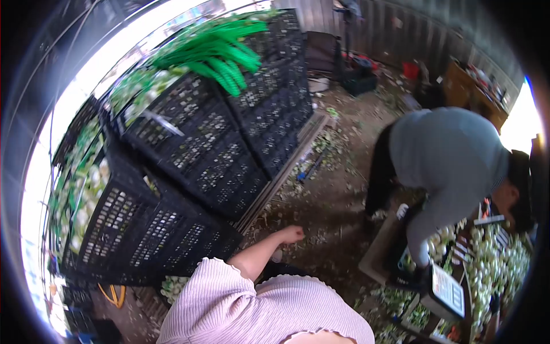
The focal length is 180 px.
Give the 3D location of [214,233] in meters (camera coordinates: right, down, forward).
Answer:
(-0.365, 0.351, 1.039)

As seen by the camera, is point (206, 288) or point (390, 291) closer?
point (206, 288)

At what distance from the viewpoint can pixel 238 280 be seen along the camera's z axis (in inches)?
8.93

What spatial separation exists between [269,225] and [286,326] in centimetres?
143.7

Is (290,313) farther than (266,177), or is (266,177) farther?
(266,177)

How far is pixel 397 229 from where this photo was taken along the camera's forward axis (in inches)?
35.17

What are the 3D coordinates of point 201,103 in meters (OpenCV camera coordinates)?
(-0.323, -0.339, 0.709)

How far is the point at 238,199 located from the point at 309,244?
0.684 metres

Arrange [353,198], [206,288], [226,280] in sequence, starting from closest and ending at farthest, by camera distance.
1. [206,288]
2. [226,280]
3. [353,198]

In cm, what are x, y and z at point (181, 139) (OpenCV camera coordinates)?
(-41.4, -17.7, 71.7)

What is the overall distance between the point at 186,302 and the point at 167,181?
34.73 inches

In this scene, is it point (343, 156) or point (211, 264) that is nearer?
point (211, 264)

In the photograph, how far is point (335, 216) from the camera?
1.454 metres

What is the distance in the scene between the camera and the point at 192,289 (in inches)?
6.27

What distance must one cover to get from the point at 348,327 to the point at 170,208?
701 millimetres

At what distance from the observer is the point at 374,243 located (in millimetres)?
1059

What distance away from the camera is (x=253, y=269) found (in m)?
0.366

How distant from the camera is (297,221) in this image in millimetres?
1516

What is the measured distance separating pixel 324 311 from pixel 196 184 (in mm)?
908

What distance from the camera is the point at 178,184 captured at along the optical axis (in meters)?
0.934

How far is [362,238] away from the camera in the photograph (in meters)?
1.289

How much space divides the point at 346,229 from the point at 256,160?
36.99 inches

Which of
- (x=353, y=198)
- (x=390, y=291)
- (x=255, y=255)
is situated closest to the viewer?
(x=255, y=255)
